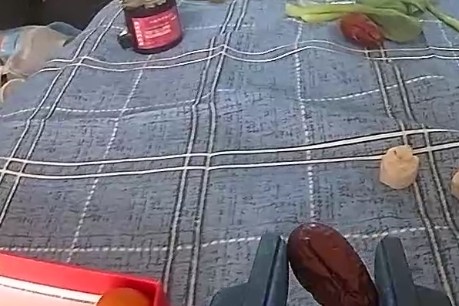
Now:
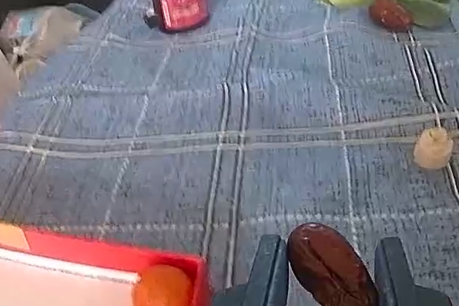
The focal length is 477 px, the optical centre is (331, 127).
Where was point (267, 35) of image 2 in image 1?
[237, 54]
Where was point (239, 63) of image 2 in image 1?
[208, 83]
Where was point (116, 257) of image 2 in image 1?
[81, 280]
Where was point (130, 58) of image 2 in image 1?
[103, 79]
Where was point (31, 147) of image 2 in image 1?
[5, 169]
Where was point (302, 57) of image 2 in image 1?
[271, 76]
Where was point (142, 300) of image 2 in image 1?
out of view
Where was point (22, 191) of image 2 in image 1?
out of view
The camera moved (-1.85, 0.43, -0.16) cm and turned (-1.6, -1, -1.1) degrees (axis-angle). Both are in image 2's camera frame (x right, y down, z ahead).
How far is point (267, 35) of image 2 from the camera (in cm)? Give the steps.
Same point in image 1: (237, 54)
Lens distortion: small
With the camera's turn undone = (237, 54) rotated by (1.6, 1, 1.1) degrees = (247, 39)
Parallax in x = 247 - 267 = -20 px
Pixels from centre = 247 - 331 = -84 px
Depth = (focal length · move right - pixels from centre · move ahead) / parallax = (477 · (-1.85) - (-84) · (-0.16)) / (-20) = (-882.45 - 13.44) / (-20) = -895.89 / (-20) = 44.8 cm
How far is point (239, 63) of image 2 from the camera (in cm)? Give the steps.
Same point in image 1: (208, 83)
Lens distortion: small
With the camera's turn undone = (208, 83) rotated by (1.6, 1, 1.1) degrees = (217, 67)
Parallax in x = 217 - 239 = -22 px
Pixels from centre = 217 - 331 = -114 px
Depth = (focal length · move right - pixels from centre · move ahead) / parallax = (477 · (-1.85) - (-114) · (-0.16)) / (-22) = (-882.45 - 18.24) / (-22) = -900.69 / (-22) = 40.9 cm
